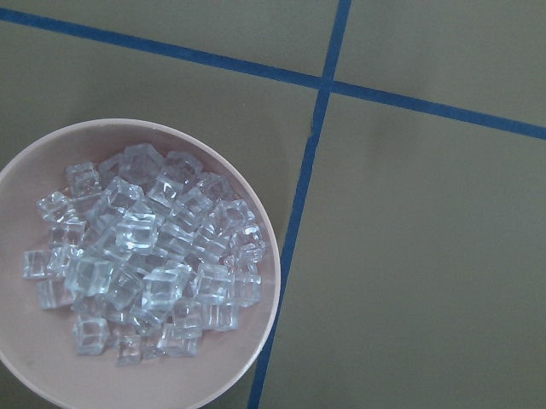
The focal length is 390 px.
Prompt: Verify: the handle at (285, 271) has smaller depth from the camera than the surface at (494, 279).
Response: I can't see the handle here.

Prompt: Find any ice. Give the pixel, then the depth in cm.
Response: (145, 256), 28.8 centimeters

